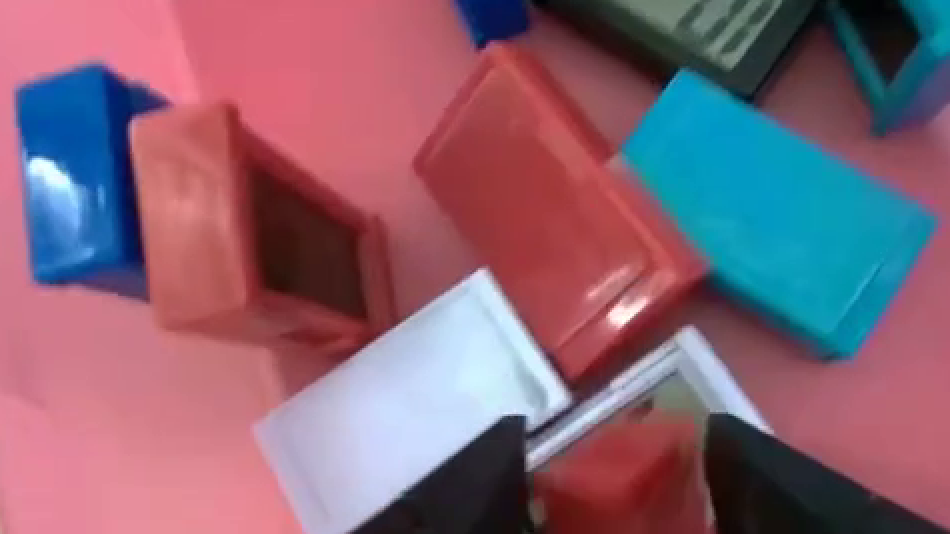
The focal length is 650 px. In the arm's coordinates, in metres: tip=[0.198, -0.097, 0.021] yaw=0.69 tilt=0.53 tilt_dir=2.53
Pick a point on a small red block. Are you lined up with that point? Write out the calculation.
Small red block: at (607, 515)
Spot straight below the gripper: (626, 442)
Gap right in the image: about -0.003 m
Gap up in the image: about -0.011 m
Image right, in the arm's axes = (cos(yaw), sin(yaw)) = (cos(0.69), sin(0.69)) = (0.771, 0.637)
Image up, in the arm's axes = (-sin(yaw), cos(yaw)) = (-0.637, 0.771)
Move = gap right * image right + gap up * image up = -0.003 * (0.771, 0.637) + (-0.011) * (-0.637, 0.771) = (0.005, -0.010) m
New position = tip + move = (0.198, -0.097) + (0.005, -0.010) = (0.203, -0.107) m
Length of the move = sqrt(0.005^2 + (-0.010)^2) = 0.011 m
Lined up (within 0.02 m)? 0.011 < 0.02, so yes
